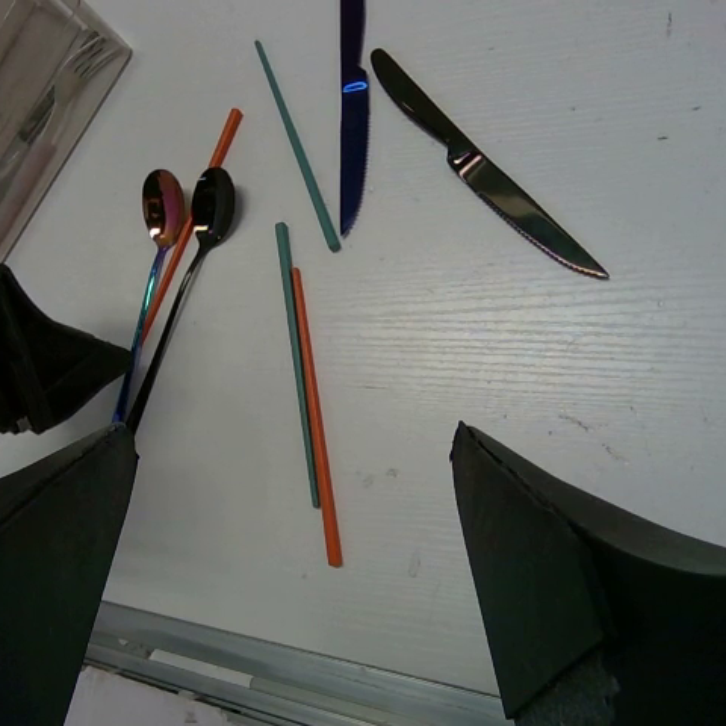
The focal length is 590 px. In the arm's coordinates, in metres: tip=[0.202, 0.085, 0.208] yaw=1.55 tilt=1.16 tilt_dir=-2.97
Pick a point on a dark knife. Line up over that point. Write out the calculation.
Dark knife: at (484, 167)
Spot straight below the gripper: (453, 478)
Offset right in the image ≈ 0.029 m
Offset up in the image ≈ 0.178 m
Image right, in the arm's axes = (cos(yaw), sin(yaw)) = (cos(1.55), sin(1.55)) = (0.021, 1.000)
Image up, in the arm's axes = (-sin(yaw), cos(yaw)) = (-1.000, 0.021)
Move = offset right · image right + offset up · image up = 0.029 · (0.021, 1.000) + 0.178 · (-1.000, 0.021) = (-0.177, 0.033) m
Target = tip + move = (0.202, 0.085) + (-0.177, 0.033) = (0.025, 0.118) m
Length of the move = √((-0.177)² + 0.033²) = 0.180 m
Lined up to begin with (within 0.02 m)? 0.180 ≥ 0.02, so no
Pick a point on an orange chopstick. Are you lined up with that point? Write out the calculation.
Orange chopstick: at (315, 418)
Spot straight below the gripper: (453, 478)
Offset right in the image ≈ -0.081 m
Offset up in the image ≈ 0.037 m
Image right, in the arm's axes = (cos(yaw), sin(yaw)) = (cos(1.55), sin(1.55)) = (0.021, 1.000)
Image up, in the arm's axes = (-sin(yaw), cos(yaw)) = (-1.000, 0.021)
Move = offset right · image right + offset up · image up = -0.081 · (0.021, 1.000) + 0.037 · (-1.000, 0.021) = (-0.039, -0.080) m
Target = tip + move = (0.202, 0.085) + (-0.039, -0.080) = (0.163, 0.005) m
Length of the move = √((-0.039)² + (-0.080)²) = 0.089 m
Lined up (within 0.02 m)? 0.089 ≥ 0.02, so no
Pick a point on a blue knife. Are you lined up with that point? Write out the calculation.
Blue knife: at (350, 121)
Spot straight below the gripper: (453, 478)
Offset right in the image ≈ -0.054 m
Offset up in the image ≈ 0.231 m
Image right, in the arm's axes = (cos(yaw), sin(yaw)) = (cos(1.55), sin(1.55)) = (0.021, 1.000)
Image up, in the arm's axes = (-sin(yaw), cos(yaw)) = (-1.000, 0.021)
Move = offset right · image right + offset up · image up = -0.054 · (0.021, 1.000) + 0.231 · (-1.000, 0.021) = (-0.232, -0.049) m
Target = tip + move = (0.202, 0.085) + (-0.232, -0.049) = (-0.030, 0.036) m
Length of the move = √((-0.232)² + (-0.049)²) = 0.237 m
Lined up (within 0.02 m)? 0.237 ≥ 0.02, so no
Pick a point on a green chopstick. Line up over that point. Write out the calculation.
Green chopstick: at (298, 144)
Spot straight below the gripper: (453, 478)
Offset right in the image ≈ -0.093 m
Offset up in the image ≈ 0.226 m
Image right, in the arm's axes = (cos(yaw), sin(yaw)) = (cos(1.55), sin(1.55)) = (0.021, 1.000)
Image up, in the arm's axes = (-sin(yaw), cos(yaw)) = (-1.000, 0.021)
Move = offset right · image right + offset up · image up = -0.093 · (0.021, 1.000) + 0.226 · (-1.000, 0.021) = (-0.228, -0.088) m
Target = tip + move = (0.202, 0.085) + (-0.228, -0.088) = (-0.026, -0.003) m
Length of the move = √((-0.228)² + (-0.088)²) = 0.244 m
Lined up to begin with (within 0.02 m)? 0.244 ≥ 0.02, so no
